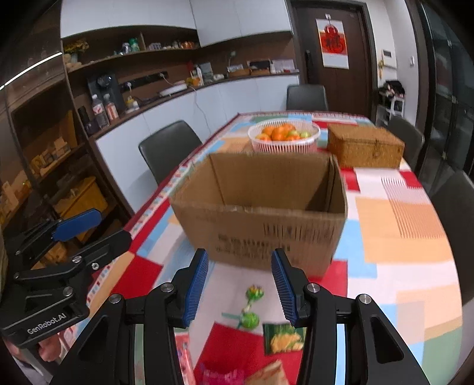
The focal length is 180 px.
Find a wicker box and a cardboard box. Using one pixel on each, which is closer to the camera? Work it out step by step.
Wicker box: at (358, 146), depth: about 42.3 cm
Cardboard box: at (292, 187), depth: about 32.9 cm
Comparison: 32.9 < 42.3
Answer: cardboard box
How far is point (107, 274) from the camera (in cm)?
32.9
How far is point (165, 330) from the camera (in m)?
0.051
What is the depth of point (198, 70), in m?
1.443
